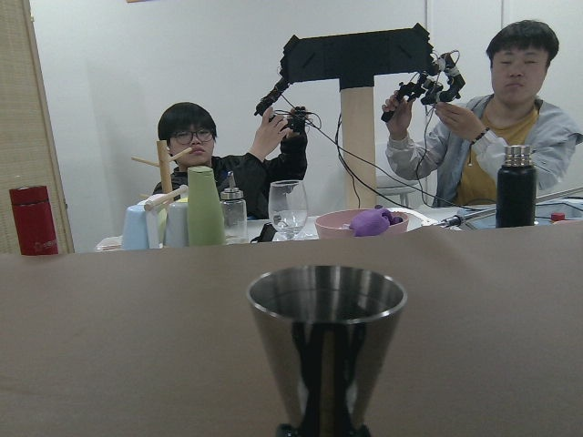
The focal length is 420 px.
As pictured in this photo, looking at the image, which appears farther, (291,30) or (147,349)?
(291,30)

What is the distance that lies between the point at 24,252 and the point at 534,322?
830 mm

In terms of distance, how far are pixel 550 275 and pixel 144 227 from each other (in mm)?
681

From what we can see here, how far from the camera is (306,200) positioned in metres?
0.800

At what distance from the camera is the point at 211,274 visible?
59.1 cm

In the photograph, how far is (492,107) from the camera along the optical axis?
5.030ft

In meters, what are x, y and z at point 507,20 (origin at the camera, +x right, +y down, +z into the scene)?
(1.219, -1.134, 2.384)

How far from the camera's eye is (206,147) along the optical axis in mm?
1491

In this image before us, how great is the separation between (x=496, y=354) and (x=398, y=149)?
50.02 inches

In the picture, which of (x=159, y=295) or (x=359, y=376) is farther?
(x=159, y=295)

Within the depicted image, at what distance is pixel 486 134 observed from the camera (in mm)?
1287

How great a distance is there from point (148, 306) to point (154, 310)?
20mm

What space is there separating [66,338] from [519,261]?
1.768 ft

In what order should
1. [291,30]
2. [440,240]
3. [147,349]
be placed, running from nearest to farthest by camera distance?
1. [147,349]
2. [440,240]
3. [291,30]

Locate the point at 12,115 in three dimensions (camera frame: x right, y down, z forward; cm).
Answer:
(-107.3, -40.6, 161.7)

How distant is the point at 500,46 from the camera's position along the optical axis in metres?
1.403

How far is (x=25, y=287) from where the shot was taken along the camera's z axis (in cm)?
60.1

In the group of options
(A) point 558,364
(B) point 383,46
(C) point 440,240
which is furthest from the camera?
(B) point 383,46

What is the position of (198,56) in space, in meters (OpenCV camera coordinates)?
(-0.552, -0.965, 2.489)

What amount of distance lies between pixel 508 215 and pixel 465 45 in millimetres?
1957

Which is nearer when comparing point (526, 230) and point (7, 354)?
point (7, 354)

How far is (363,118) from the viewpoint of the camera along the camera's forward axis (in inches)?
49.55

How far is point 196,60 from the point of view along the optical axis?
2495 millimetres
